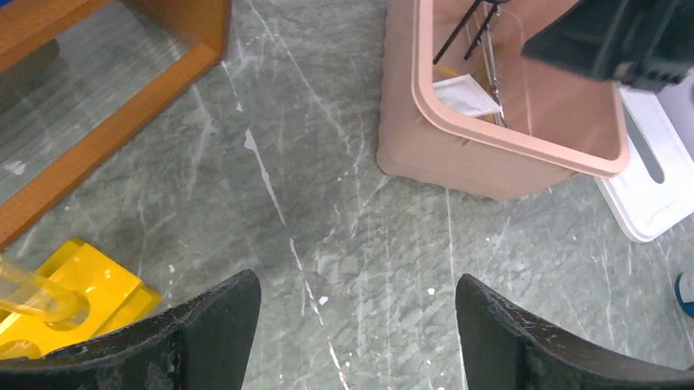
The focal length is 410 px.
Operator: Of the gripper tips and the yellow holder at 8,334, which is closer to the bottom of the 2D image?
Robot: The yellow holder at 8,334
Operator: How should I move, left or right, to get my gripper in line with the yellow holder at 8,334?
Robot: Left
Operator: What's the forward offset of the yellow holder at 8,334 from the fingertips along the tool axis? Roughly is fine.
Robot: 0.01 metres
